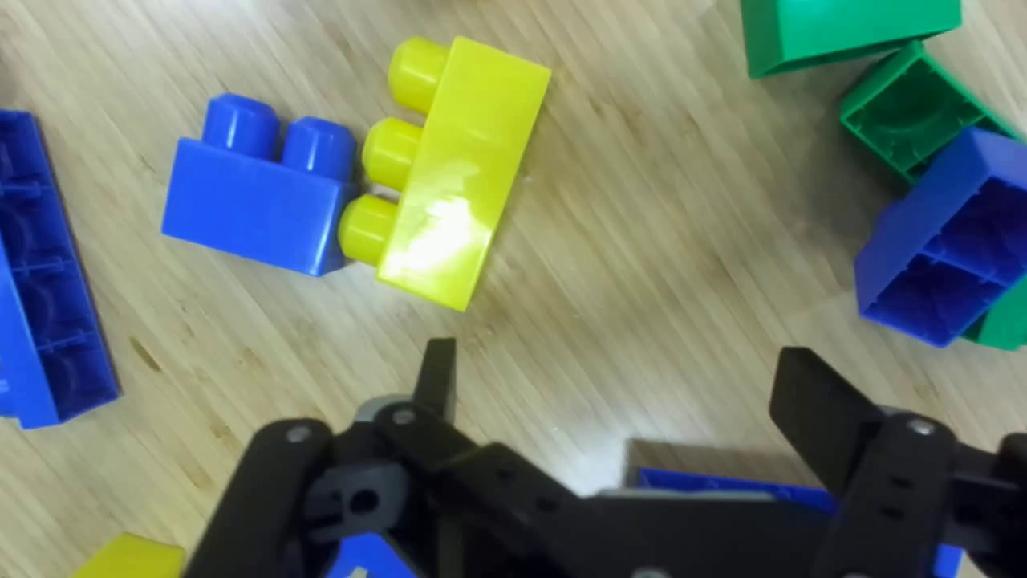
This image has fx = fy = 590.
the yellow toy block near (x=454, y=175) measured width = 59 millimetres
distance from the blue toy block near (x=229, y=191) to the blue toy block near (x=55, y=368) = 110 millimetres
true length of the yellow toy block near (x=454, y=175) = 95 millimetres
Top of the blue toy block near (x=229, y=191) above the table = 32 millimetres
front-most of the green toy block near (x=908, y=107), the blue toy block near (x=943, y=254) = The blue toy block
